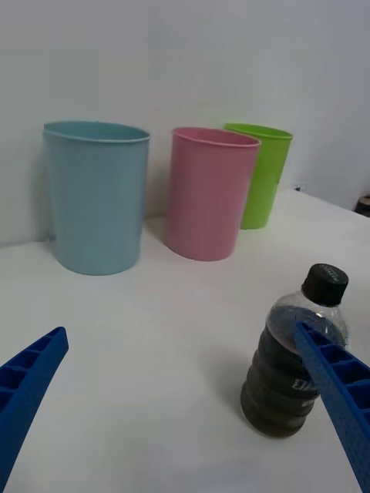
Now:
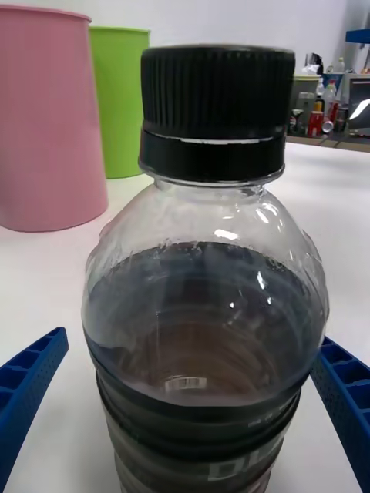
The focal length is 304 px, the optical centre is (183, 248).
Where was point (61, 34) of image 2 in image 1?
[245, 157]
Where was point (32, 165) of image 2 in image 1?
[203, 221]
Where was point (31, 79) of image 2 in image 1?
[221, 178]
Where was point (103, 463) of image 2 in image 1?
[231, 388]
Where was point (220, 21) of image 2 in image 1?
[353, 107]
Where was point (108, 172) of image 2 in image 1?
hidden
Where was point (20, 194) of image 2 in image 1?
[190, 235]
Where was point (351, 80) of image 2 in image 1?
out of view
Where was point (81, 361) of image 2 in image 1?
[220, 343]
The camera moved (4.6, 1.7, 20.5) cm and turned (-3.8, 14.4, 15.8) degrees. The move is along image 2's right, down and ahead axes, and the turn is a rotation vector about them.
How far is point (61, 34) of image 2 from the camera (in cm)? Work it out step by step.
In image 1: (245, 157)
Lens distortion: small
With the camera's turn undone = (245, 157) rotated by (3.8, -14.4, -15.8) degrees = (139, 132)
Parallax in y = 132 − 34 = 98 px
Pixels from centre = 132 − 248 = -116 px
Depth = (focal length × move down − pixels from centre × move ahead) ÷ parallax = (304 × 1.7 − (-116) × 20.5) ÷ 98 = (516.8 − (-2378)) ÷ 98 = 2894.8 ÷ 98 = 29.5 cm
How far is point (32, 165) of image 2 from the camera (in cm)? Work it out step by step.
In image 1: (203, 221)
Lens distortion: small
With the camera's turn undone = (203, 221) rotated by (3.8, -14.4, -15.8) degrees = (115, 206)
Parallax in x = 115 − 32 = 83 px
Pixels from centre = 115 − 183 = -68 px
Depth = (focal length × move right − pixels from centre × move ahead) ÷ parallax = (304 × 4.6 − (-68) × 20.5) ÷ 83 = (1398.4 − (-1394)) ÷ 83 = 2792.4 ÷ 83 = 33.6 cm
